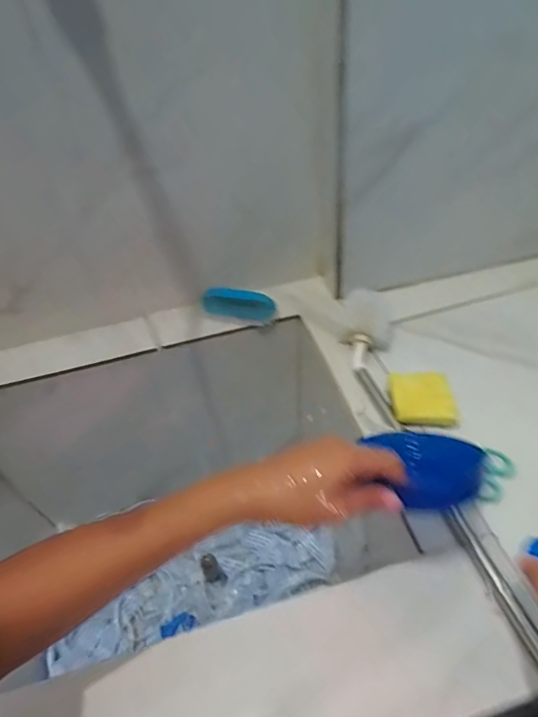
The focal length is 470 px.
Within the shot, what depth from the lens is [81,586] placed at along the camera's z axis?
325mm

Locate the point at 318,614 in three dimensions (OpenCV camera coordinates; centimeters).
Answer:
(4.6, 24.2, 44.6)

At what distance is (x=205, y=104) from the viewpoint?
648 millimetres

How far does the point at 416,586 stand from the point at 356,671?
94 mm

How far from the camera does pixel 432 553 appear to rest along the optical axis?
1.574ft

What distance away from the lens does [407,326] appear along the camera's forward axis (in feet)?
2.311

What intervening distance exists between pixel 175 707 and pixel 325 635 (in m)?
0.144

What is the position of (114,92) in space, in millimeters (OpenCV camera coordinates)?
(-192, -330, 569)

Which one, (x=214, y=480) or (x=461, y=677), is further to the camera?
(x=461, y=677)

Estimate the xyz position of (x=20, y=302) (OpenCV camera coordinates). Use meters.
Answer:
(-0.372, -0.084, 0.692)

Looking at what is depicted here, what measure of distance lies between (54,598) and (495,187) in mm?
732

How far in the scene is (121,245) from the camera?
0.714m

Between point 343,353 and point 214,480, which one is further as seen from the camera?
point 343,353

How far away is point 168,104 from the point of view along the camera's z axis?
59.6 centimetres

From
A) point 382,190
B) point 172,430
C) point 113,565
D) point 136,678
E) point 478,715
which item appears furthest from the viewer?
point 172,430

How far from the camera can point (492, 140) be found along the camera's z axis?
636 mm

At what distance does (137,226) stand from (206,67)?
23.9 cm

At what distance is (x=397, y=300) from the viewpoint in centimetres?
74.1

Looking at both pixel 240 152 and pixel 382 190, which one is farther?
pixel 240 152

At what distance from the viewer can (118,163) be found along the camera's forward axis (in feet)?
2.001

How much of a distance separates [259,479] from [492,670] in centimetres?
26.7

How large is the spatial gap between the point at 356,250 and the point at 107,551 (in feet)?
1.788

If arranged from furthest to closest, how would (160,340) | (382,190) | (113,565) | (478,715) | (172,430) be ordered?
(172,430) → (160,340) → (382,190) → (478,715) → (113,565)
